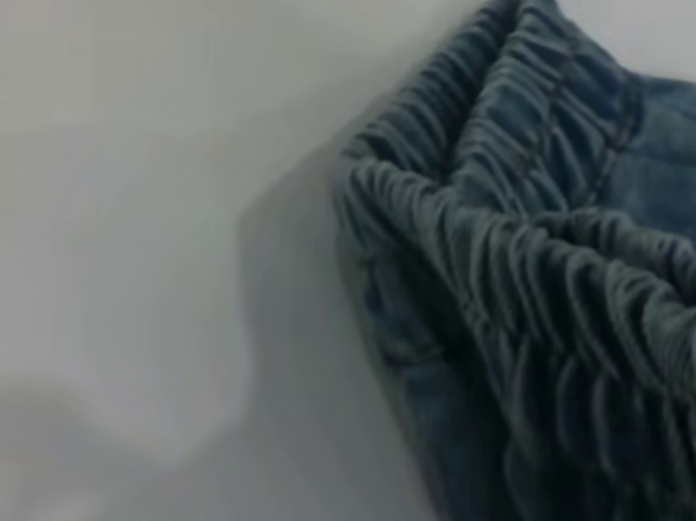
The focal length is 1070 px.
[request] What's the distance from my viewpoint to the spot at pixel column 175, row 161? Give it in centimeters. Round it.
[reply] Estimated at 22 centimeters.
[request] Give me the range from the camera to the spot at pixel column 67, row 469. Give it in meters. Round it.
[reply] 0.20 meters from the camera.
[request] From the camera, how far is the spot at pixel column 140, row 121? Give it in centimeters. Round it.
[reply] 22 centimeters, roughly.
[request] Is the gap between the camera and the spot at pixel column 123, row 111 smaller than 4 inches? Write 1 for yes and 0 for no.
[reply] 0
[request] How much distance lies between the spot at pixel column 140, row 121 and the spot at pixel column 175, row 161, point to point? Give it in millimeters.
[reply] That's roughly 11 millimeters.
